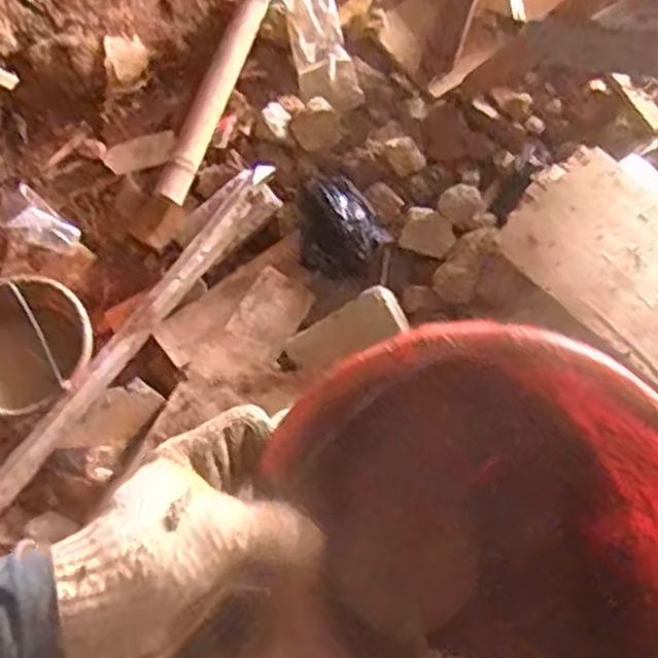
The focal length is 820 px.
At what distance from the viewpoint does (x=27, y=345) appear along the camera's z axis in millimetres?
1478

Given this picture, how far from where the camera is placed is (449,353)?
0.419m

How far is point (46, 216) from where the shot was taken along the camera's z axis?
162.7 cm

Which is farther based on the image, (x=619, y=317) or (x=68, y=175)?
(x=68, y=175)

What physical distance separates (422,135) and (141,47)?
62.1cm

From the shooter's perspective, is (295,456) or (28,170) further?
(28,170)

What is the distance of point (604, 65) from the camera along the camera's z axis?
1.647 metres

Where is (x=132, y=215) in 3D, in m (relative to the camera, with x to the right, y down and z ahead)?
(-0.399, -0.230, 1.646)

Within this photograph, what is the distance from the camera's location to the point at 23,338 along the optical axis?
1470 millimetres

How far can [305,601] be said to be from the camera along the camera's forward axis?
1.330m

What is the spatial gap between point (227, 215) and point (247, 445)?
45.97 inches

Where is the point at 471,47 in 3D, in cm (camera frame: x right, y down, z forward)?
(29.5, -58.5, 171.6)

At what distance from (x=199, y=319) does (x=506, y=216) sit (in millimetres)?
601

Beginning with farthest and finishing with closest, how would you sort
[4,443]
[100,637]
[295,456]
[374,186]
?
[374,186], [4,443], [295,456], [100,637]

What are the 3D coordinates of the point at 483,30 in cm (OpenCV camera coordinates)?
(32.5, -62.9, 173.9)

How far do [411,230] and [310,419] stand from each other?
1.200 meters

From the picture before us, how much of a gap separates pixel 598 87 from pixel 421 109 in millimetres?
353

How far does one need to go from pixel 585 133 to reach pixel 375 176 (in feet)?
1.437

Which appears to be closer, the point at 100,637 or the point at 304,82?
the point at 100,637

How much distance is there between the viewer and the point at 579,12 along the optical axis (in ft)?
4.397

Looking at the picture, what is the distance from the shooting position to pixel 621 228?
58.33 inches

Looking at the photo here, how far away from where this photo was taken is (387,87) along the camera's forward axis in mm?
1707

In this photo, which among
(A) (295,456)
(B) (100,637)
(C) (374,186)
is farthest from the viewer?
(C) (374,186)
